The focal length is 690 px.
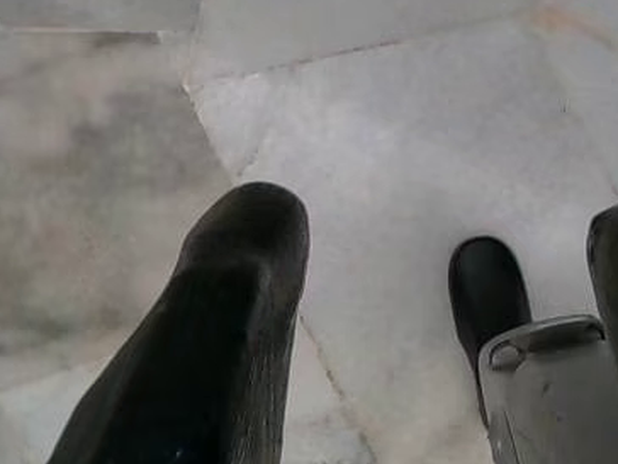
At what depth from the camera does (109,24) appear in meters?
0.688

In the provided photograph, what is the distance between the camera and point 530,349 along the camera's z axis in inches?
13.04

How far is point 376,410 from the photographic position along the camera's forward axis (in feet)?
2.149

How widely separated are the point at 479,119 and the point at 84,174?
0.385 meters

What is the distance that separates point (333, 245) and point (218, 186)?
12.5cm

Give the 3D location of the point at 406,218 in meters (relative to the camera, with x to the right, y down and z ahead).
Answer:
(0.093, -0.013, 0.644)

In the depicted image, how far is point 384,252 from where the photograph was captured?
25.55 inches

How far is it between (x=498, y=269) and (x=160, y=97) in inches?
14.15

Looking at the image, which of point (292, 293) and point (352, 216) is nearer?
point (292, 293)

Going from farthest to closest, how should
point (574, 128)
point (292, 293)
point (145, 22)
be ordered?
point (145, 22)
point (574, 128)
point (292, 293)

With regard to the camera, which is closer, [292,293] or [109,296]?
[292,293]

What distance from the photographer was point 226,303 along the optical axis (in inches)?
2.77

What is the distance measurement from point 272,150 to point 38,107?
0.236 m

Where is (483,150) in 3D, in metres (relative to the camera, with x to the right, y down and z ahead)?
(0.163, -0.076, 0.629)

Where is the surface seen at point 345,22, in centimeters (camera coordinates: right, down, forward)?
(3.5, -19.8, 64.6)

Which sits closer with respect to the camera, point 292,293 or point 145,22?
point 292,293

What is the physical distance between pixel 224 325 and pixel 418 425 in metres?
0.615

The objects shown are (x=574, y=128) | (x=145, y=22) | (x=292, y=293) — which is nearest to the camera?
(x=292, y=293)

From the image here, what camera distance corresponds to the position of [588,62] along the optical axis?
0.608 meters

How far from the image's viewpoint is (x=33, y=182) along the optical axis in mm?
709

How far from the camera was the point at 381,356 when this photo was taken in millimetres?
652

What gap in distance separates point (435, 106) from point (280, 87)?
14.8cm

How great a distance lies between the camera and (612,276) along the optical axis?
0.303 feet
